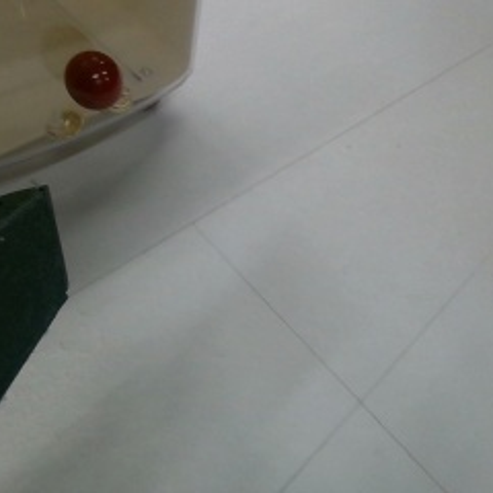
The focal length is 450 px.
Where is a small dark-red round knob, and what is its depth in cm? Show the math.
Pixel: (93, 77)
Edges: (64, 81), (122, 81)
Size in the image = 122 - 64 = 58 px
Physical size ≈ 1.7 cm
Depth = focal length · physical size / size in the image = 450 · 1.7 / 58 = 13.2 cm
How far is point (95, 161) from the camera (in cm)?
19.0
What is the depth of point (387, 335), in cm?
17.2
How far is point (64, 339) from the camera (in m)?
0.15
